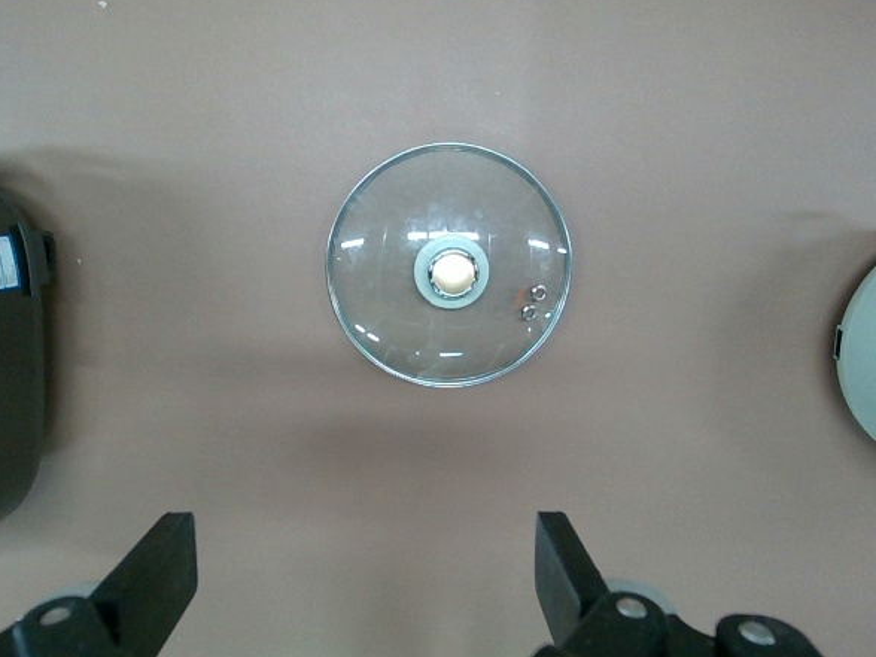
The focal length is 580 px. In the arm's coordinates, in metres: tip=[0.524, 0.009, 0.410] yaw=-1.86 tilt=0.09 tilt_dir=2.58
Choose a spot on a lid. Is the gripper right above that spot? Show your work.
Lid: at (449, 265)
Where the gripper would land: (403, 297)
Offset right in the image ≈ 0.043 m
Offset up in the image ≈ 0.037 m
Image right, in the arm's axes = (cos(yaw), sin(yaw)) = (cos(-1.86), sin(-1.86)) = (-0.285, -0.958)
Image up, in the arm's axes = (-sin(yaw), cos(yaw)) = (0.958, -0.285)
Move = offset right × image right + offset up × image up = 0.043 × (-0.285, -0.958) + 0.037 × (0.958, -0.285) = (0.023, -0.052) m
New position = tip + move = (0.524, 0.009) + (0.023, -0.052) = (0.547, -0.043) m
Length of the move = √(0.023² + (-0.052)²) = 0.057 m
Lined up (within 0.02 m)? 0.057 ≥ 0.02, so no
